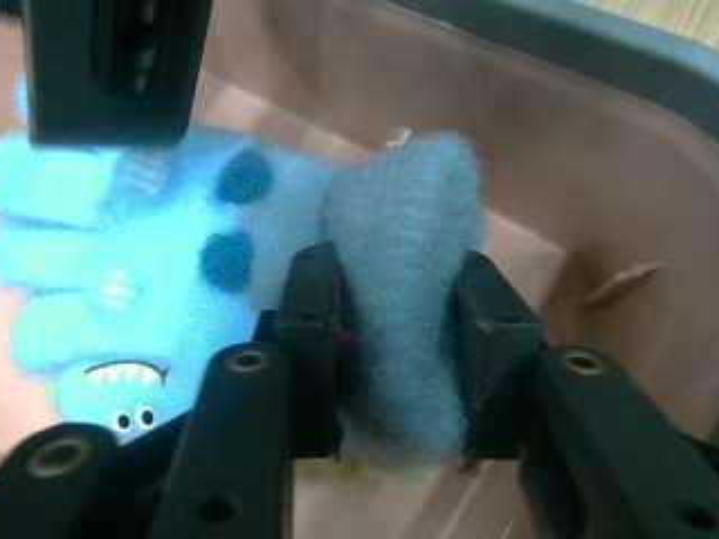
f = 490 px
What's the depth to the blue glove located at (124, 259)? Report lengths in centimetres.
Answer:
Roughly 10.1 cm
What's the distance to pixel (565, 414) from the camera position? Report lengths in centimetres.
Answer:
Roughly 6.1 cm
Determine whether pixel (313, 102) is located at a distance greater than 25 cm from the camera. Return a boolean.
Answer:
False
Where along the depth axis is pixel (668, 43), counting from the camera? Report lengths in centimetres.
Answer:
Roughly 8.0 cm
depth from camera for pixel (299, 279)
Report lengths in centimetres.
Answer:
Roughly 8.6 cm
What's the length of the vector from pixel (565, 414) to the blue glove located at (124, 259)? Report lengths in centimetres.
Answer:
Roughly 8.8 cm
